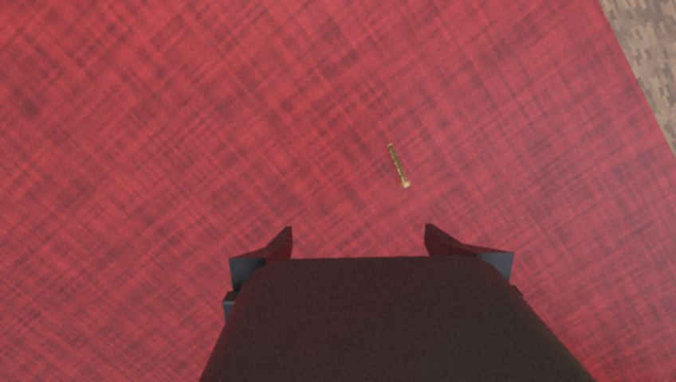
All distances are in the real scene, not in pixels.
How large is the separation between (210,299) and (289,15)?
0.215 m

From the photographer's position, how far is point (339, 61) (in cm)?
20.1

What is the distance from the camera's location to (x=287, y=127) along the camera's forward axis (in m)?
0.213

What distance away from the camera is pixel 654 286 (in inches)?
9.93

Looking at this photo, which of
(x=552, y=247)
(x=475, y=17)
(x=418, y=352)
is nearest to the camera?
(x=418, y=352)

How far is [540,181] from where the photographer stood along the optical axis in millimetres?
226

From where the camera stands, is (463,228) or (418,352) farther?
(463,228)

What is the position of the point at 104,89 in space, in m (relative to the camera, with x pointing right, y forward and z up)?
(-0.152, 0.204, 0.066)

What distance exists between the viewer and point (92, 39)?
0.642 feet

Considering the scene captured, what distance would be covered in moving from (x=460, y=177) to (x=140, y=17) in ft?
0.764

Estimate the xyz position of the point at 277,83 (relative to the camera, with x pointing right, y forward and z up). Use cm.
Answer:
(-3.9, 20.5, 7.1)

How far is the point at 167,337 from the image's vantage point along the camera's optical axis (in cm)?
25.9

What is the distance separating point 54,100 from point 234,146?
119 mm

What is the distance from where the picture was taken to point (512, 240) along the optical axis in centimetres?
23.9

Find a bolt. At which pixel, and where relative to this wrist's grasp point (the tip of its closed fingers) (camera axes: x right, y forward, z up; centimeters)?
(398,166), offset (3.2, 6.7, 3.8)

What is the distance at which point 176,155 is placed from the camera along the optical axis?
21.7 centimetres

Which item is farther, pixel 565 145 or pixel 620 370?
pixel 620 370

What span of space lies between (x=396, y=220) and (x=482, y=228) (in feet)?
0.215
